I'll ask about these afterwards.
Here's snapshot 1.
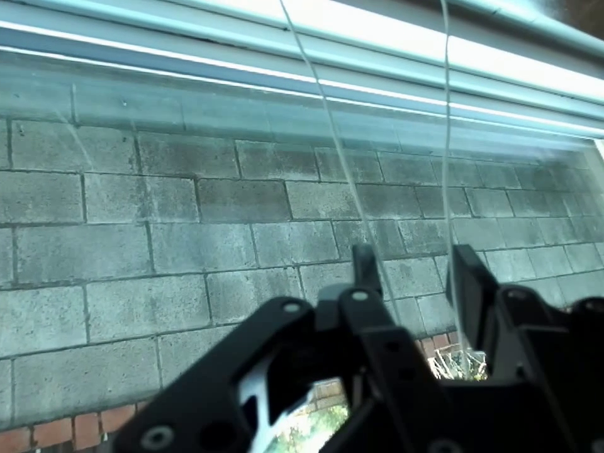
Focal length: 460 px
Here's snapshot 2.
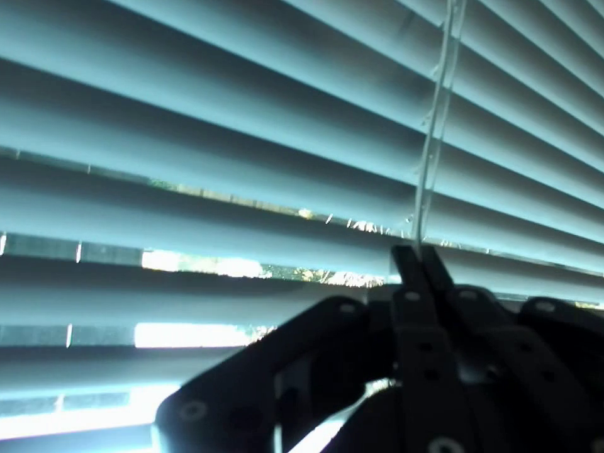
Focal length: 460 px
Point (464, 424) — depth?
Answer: approximately 7.2 centimetres
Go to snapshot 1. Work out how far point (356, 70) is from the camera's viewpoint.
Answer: approximately 41.0 centimetres
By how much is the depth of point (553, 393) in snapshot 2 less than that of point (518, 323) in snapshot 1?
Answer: 2.8 centimetres
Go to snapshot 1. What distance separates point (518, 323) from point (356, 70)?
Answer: approximately 34.2 centimetres
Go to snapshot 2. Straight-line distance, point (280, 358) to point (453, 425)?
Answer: approximately 4.0 centimetres
